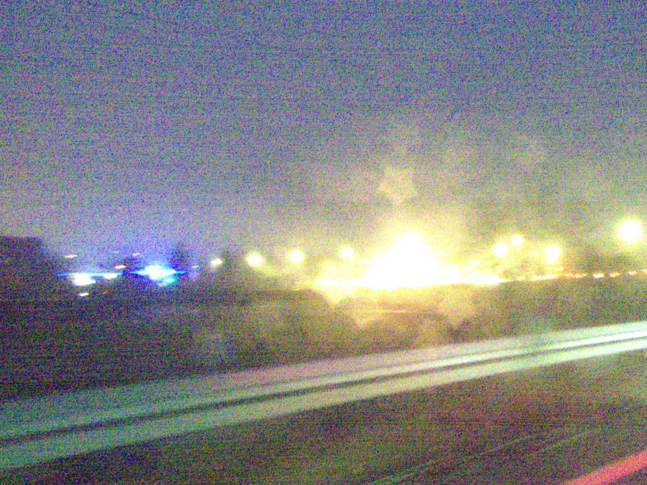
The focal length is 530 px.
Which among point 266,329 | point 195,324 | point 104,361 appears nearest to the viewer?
point 104,361

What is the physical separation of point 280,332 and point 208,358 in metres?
15.8

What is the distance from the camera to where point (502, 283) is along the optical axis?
77.0 metres

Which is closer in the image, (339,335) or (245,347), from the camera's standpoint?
(245,347)

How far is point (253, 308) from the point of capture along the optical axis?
78.5 metres

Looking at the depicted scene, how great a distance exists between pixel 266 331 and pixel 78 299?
32790 millimetres

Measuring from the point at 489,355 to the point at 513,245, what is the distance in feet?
109

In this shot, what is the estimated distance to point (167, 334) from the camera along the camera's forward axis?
53.7 m

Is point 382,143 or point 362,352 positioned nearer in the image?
point 382,143

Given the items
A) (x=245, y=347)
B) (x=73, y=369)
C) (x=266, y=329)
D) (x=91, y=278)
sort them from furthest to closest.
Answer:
(x=91, y=278), (x=266, y=329), (x=245, y=347), (x=73, y=369)

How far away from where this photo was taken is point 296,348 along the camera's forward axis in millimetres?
42404

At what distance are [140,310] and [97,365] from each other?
40.0 m

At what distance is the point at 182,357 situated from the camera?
3945 centimetres

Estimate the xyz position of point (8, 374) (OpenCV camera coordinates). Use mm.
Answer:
(-18625, 7576, 34106)

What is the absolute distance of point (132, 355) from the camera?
40467mm

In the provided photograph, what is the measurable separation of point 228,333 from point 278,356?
16.5m

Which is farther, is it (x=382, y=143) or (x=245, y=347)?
(x=245, y=347)

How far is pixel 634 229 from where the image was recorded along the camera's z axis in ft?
48.4

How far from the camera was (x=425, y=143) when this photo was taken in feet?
7.83

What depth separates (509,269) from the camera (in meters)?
72.4

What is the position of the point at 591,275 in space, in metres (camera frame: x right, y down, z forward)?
(7.79, 0.91, 14.64)

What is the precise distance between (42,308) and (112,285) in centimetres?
945

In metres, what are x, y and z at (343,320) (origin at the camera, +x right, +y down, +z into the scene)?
(2.65, 9.06, 64.14)
